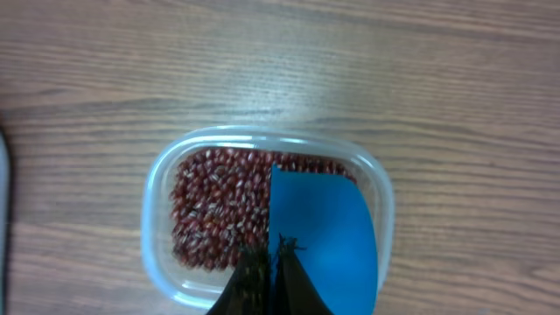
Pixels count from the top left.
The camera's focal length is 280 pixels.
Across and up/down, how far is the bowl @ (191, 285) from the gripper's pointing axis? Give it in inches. left: 2.3 in; down: 3.4 in
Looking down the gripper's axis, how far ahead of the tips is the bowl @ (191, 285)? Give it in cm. 6.4 cm
